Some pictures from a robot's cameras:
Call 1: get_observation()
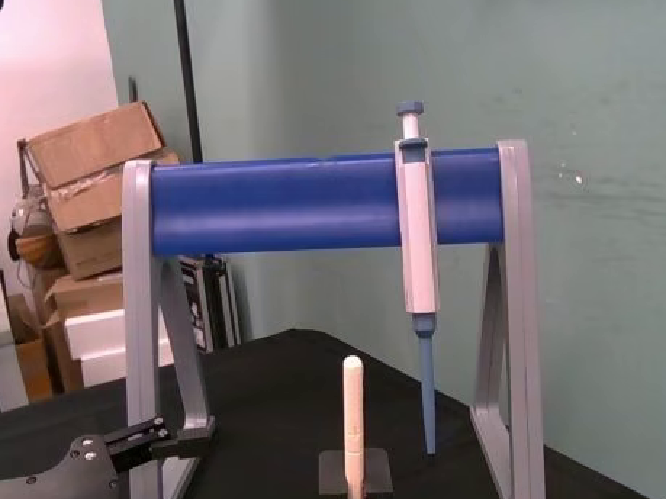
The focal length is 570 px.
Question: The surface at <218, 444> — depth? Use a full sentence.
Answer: The surface at <218, 444> has a depth from the camera of 21.3 inches.

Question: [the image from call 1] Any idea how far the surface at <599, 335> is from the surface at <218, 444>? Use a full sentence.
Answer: The distance separating the surface at <599, 335> and the surface at <218, 444> is roughly 20.3 inches.

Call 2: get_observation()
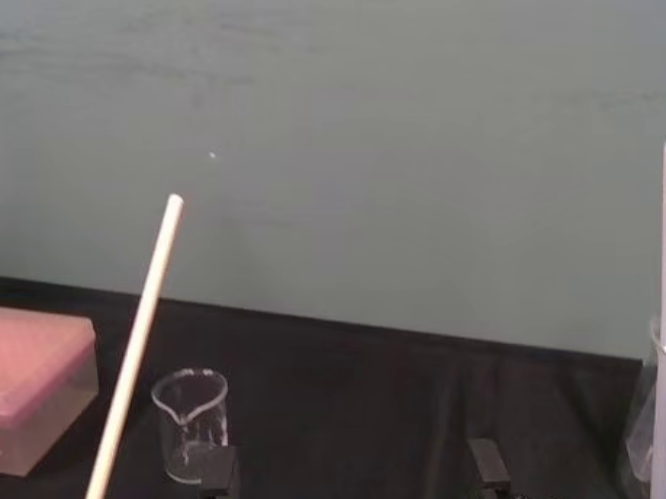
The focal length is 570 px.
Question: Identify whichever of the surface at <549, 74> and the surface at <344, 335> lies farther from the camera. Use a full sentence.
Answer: Between the surface at <344, 335> and the surface at <549, 74>, the one that lies farther from the camera is the surface at <549, 74>.

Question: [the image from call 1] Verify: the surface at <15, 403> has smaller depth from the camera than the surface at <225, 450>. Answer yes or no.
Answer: No.

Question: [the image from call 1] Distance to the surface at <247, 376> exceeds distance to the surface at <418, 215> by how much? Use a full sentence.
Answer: Relative to the camera, the surface at <247, 376> is deeper than the surface at <418, 215> by 11.8 inches.

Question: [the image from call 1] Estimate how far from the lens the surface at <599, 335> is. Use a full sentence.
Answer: In camera coordinates, the surface at <599, 335> has a depth of 29.8 inches.

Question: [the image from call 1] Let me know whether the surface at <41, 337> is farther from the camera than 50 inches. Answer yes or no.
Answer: Yes.

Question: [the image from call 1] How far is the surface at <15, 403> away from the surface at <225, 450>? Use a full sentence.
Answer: The surface at <225, 450> lies at a distance from the surface at <15, 403> of about 29.7 inches.

